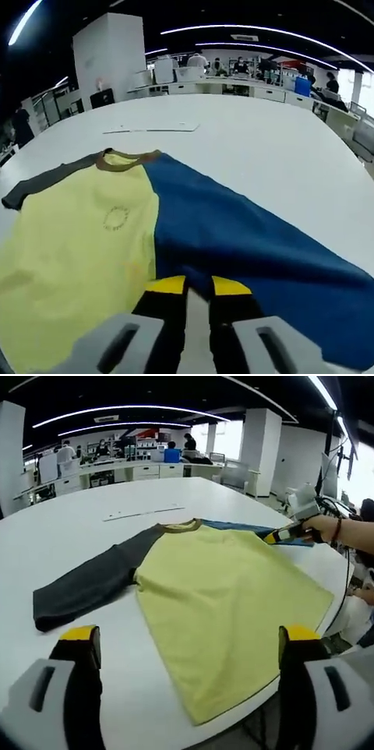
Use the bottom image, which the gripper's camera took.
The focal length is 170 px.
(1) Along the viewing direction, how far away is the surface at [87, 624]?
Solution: 20.3 cm
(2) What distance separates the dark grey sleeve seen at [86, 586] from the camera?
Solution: 25.4 cm
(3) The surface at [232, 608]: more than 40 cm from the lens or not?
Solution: no
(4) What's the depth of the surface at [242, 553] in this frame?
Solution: 37.2 cm
